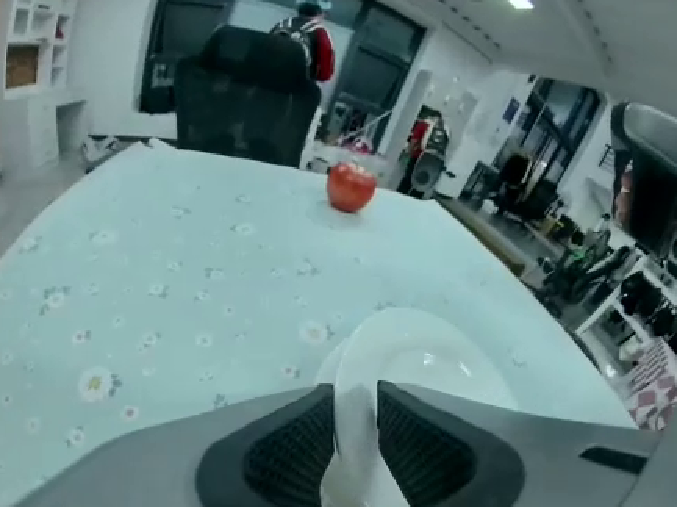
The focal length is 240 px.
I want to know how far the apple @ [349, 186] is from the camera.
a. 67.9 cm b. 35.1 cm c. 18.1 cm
b
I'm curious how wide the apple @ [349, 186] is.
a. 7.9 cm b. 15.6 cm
a
